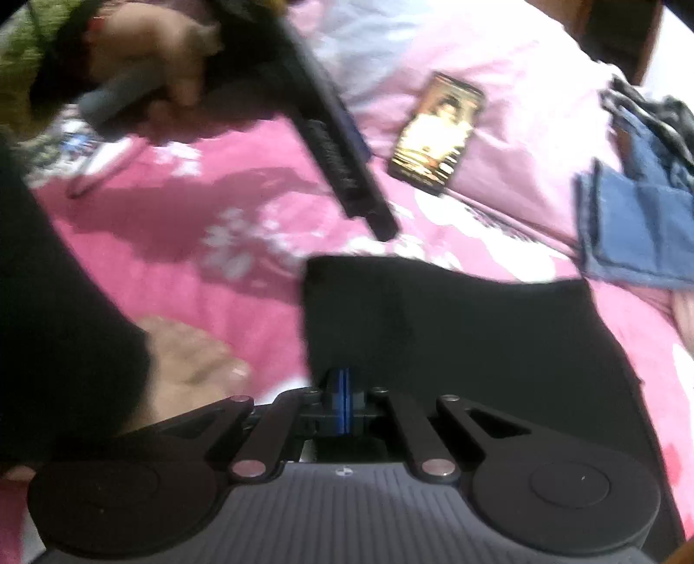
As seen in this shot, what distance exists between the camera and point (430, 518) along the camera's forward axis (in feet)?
0.139

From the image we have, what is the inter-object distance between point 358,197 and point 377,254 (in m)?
0.093

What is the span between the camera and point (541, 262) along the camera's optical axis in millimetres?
300

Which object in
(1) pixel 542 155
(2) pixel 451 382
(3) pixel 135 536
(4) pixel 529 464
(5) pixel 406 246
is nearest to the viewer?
(3) pixel 135 536

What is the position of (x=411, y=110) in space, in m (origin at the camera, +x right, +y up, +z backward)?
(0.083, 0.230, -0.344)

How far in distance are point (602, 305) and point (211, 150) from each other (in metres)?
0.460

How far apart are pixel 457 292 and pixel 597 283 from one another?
24.4cm

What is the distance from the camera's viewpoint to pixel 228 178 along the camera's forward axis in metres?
0.268

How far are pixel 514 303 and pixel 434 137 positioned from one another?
0.228 meters

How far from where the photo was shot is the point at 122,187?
242mm

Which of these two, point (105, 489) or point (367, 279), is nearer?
point (105, 489)

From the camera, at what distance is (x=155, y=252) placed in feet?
0.672

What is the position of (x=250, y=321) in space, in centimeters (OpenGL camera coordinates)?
(-5.6, -1.4, -18.5)

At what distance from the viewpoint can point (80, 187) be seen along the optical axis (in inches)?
9.23

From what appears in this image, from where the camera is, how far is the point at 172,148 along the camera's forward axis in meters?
0.292

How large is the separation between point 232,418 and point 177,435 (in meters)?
0.016

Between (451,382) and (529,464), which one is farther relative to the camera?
(451,382)

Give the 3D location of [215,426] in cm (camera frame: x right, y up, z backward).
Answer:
(-3.2, -3.2, -7.1)

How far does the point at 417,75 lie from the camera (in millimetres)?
331

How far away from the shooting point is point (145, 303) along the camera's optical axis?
0.595 ft

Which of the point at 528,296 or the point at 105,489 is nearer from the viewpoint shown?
the point at 105,489

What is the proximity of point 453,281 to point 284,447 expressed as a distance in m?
0.187

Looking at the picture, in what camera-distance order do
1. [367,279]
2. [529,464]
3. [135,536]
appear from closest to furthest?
[135,536]
[529,464]
[367,279]
